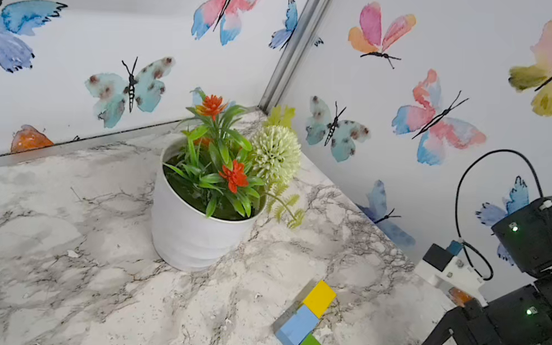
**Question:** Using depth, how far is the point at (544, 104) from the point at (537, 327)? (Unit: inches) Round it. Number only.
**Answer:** 15

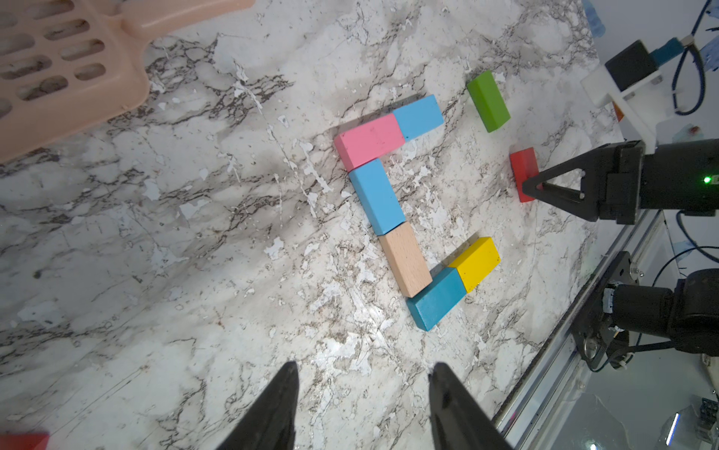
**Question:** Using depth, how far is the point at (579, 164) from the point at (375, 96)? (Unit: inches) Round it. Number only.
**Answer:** 8

